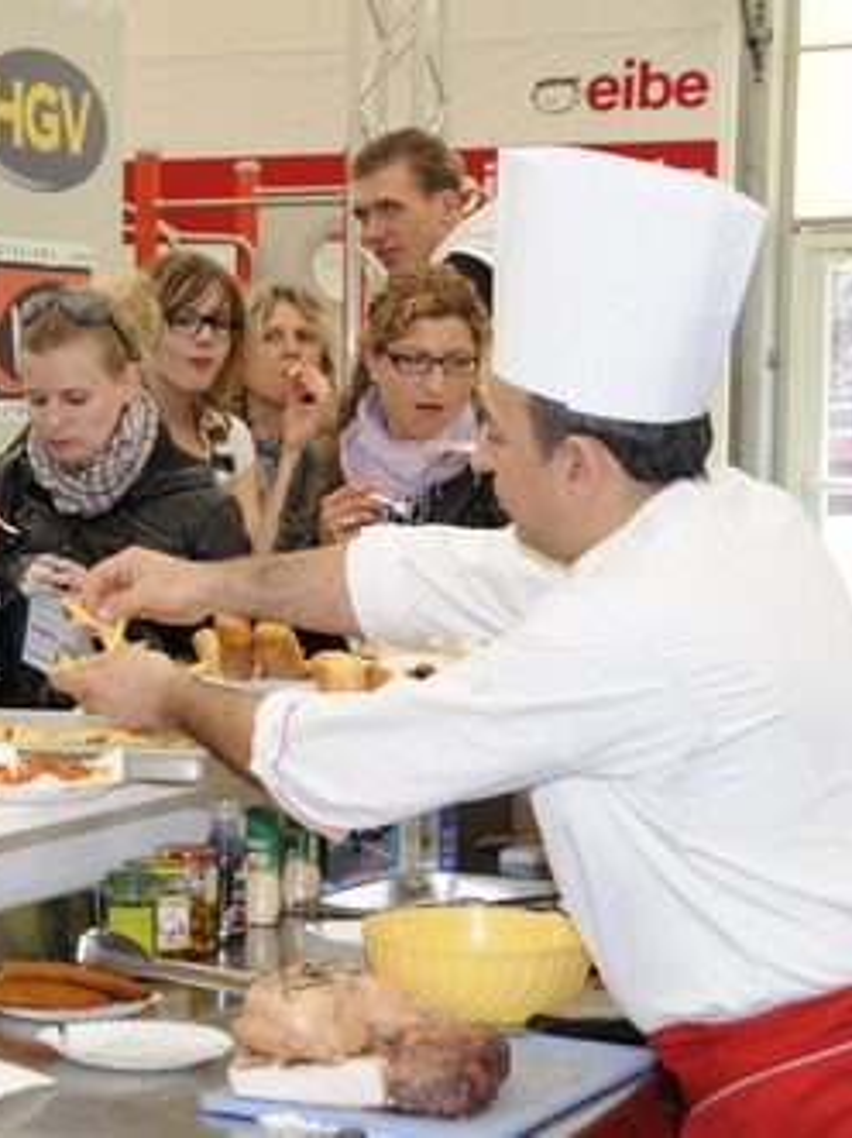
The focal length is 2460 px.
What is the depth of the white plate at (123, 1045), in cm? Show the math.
Edge pixels: (41, 1042), (233, 1042)
Real span ~ 19.7 cm
Span in pixels = 233 - 41 = 192 px
Depth = focal length * real span / span in pixels = 2460 * 19.7 / 192 = 252.4 cm
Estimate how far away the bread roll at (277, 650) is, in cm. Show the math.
Edge pixels: (279, 623), (279, 679)
Real span ~ 8.6 cm
Span in pixels = 679 - 623 = 56 px
Depth = focal length * real span / span in pixels = 2460 * 8.6 / 56 = 377.8 cm
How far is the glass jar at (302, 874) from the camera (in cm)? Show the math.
Edge pixels: (298, 825), (297, 913)
Real span ~ 11.5 cm
Span in pixels = sqrt((298 - 297)**2 + (913 - 825)**2) = 88 px
Depth = focal length * real span / span in pixels = 2460 * 11.5 / 88 = 321.5 cm
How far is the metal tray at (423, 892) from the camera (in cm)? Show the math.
Edge pixels: (320, 898), (553, 884)
Real span ~ 31.5 cm
Span in pixels = sqrt((553 - 320)**2 + (898 - 884)**2) = 233 px
Depth = focal length * real span / span in pixels = 2460 * 31.5 / 233 = 332.6 cm
